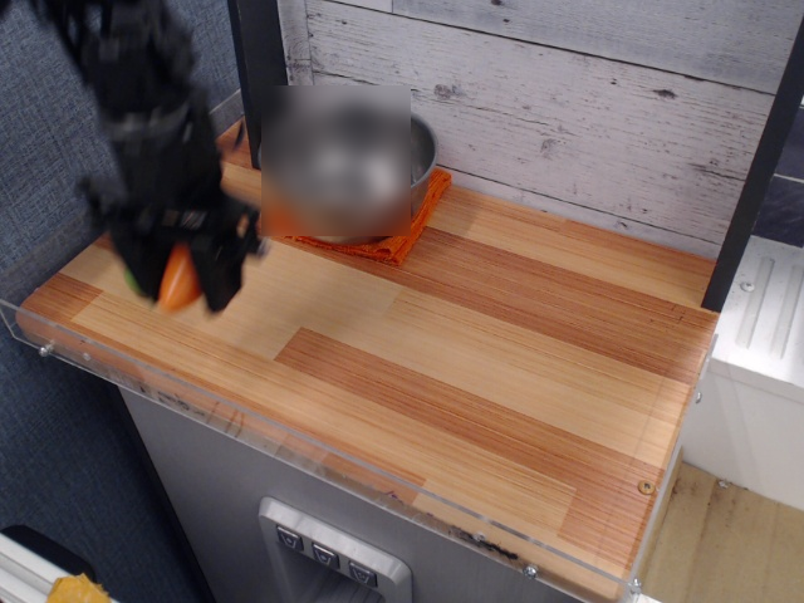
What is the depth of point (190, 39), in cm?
35.8
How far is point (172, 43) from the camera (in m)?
0.334
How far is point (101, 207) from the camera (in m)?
0.401
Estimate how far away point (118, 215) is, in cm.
39.3
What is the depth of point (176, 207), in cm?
36.9
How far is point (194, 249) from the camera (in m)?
0.377
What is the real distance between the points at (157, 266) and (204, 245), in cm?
5.7
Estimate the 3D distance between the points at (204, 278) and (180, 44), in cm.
11.3
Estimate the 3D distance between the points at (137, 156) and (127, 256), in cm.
6.5
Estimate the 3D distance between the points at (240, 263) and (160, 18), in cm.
13.2
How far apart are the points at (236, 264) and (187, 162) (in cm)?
6.3
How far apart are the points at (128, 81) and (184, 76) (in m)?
0.027
